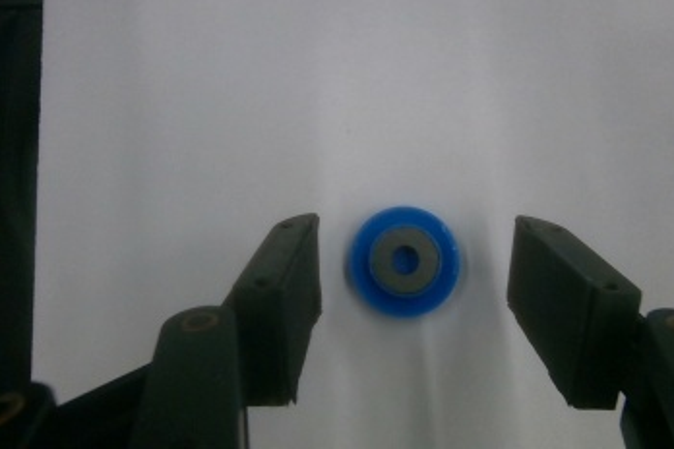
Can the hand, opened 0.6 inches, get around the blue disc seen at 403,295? No
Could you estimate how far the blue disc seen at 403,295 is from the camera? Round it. 0.12 metres
